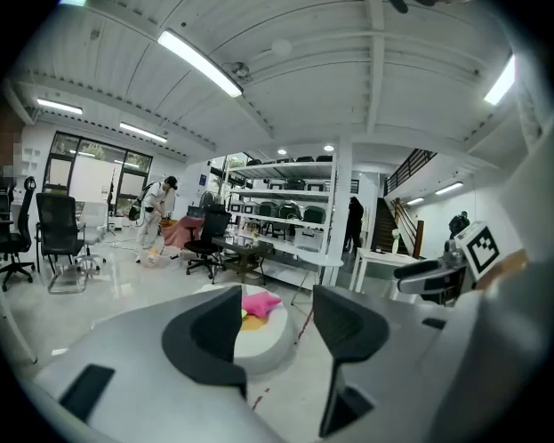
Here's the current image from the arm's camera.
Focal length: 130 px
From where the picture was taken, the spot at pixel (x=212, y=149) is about 3536 mm away.
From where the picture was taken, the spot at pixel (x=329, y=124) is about 2108 mm away.
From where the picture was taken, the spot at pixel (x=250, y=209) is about 2454 mm away.
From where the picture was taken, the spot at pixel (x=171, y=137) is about 2995 mm away.
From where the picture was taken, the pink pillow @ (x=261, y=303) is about 990 mm away.
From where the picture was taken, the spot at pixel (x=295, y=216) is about 1998 mm away.
